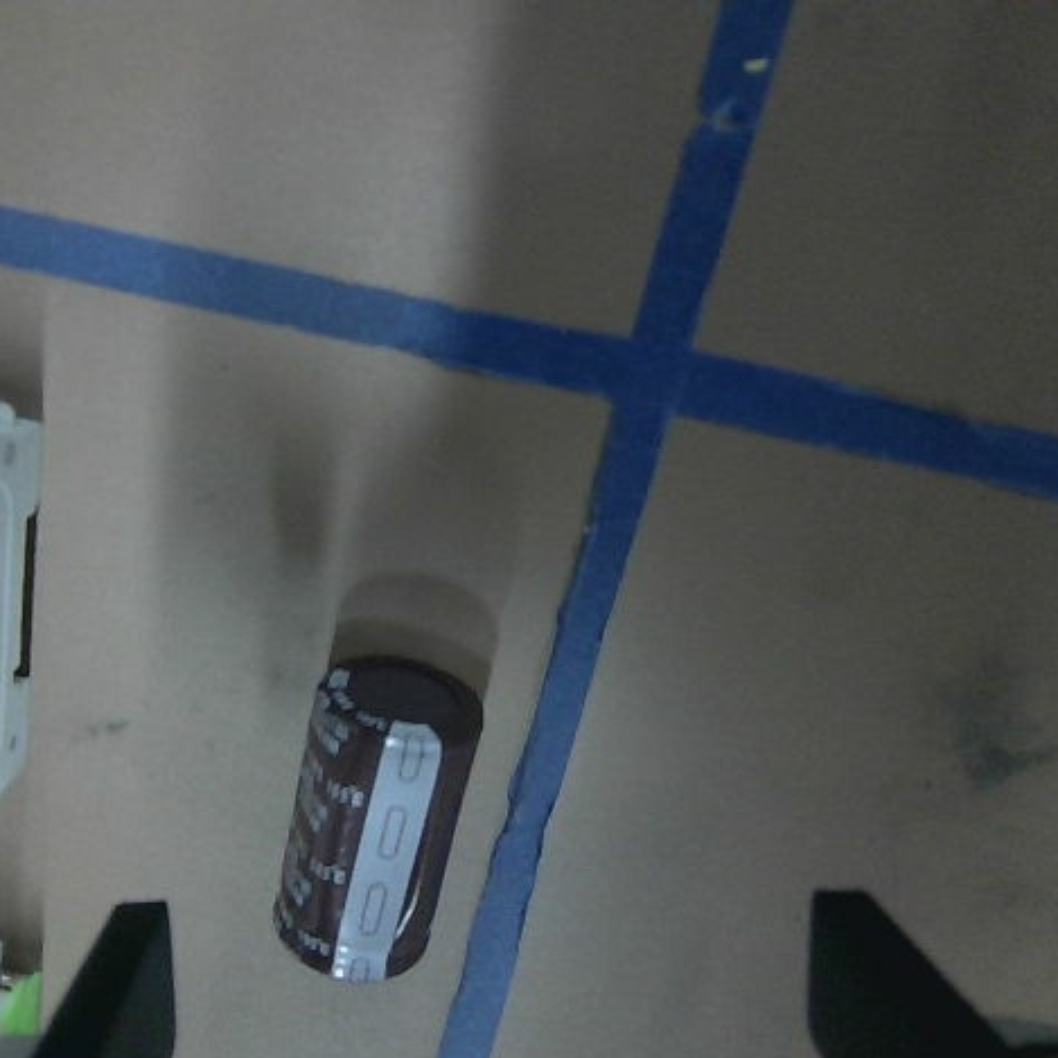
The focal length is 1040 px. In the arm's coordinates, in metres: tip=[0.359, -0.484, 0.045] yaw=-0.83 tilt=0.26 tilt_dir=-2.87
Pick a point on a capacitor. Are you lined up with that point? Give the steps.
Capacitor: at (391, 734)
Going straight down, the gripper lands at: (492, 761)
Gap right in the image ≈ -0.016 m
Gap up in the image ≈ 0.021 m
Image right, in the arm's axes = (cos(yaw), sin(yaw)) = (cos(-0.83), sin(-0.83)) = (0.675, -0.738)
Image up, in the arm's axes = (-sin(yaw), cos(yaw)) = (0.738, 0.675)
Move = gap right · image right + gap up · image up = -0.016 · (0.675, -0.738) + 0.021 · (0.738, 0.675) = (0.005, 0.026) m
Target = tip + move = (0.359, -0.484) + (0.005, 0.026) = (0.364, -0.458) m
Length of the move = √(0.005² + 0.026²) = 0.026 m
Lined up (within 0.02 m)? 0.026 ≥ 0.02, so no
